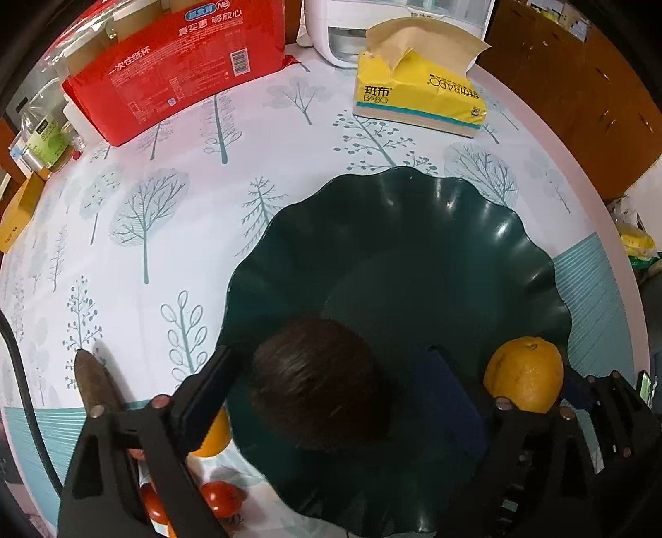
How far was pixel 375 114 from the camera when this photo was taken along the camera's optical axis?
21.3cm

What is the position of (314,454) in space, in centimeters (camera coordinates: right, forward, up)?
(-0.8, 11.9, -9.8)

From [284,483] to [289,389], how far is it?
0.069 meters

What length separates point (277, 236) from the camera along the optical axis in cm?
14.7

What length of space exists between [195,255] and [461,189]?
0.660 feet

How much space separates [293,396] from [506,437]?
7.7cm

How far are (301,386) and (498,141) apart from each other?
324mm

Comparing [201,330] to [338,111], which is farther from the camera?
[338,111]

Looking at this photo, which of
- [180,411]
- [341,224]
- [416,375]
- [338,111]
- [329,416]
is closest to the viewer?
[180,411]

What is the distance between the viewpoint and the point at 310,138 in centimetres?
20.9

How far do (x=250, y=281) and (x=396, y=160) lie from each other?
0.524ft

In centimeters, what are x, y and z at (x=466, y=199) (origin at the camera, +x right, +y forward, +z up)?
(10.0, 16.0, 5.9)

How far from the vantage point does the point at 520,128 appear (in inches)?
9.42

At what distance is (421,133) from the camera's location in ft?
0.704

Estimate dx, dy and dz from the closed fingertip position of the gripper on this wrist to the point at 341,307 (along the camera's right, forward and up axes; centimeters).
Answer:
(0.8, 2.2, 1.8)

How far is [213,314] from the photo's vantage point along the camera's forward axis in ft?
0.512

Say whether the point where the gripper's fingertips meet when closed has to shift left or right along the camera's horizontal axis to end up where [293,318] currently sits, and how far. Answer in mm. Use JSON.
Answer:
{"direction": "left", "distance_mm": 21}

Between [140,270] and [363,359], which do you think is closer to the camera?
[363,359]

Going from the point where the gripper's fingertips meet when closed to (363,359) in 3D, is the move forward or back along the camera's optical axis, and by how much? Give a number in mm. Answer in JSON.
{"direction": "back", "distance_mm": 27}

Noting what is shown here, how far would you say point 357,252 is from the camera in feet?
0.532

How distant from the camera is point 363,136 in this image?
210 mm

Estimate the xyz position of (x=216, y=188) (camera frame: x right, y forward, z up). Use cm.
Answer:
(-9.6, 19.0, 7.7)

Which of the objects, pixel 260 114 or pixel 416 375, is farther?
pixel 260 114

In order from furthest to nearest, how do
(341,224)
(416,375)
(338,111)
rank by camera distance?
(338,111)
(341,224)
(416,375)

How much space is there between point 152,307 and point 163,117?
10.28 inches

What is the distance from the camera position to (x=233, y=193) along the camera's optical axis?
188 mm

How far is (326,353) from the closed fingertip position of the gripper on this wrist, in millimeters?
34
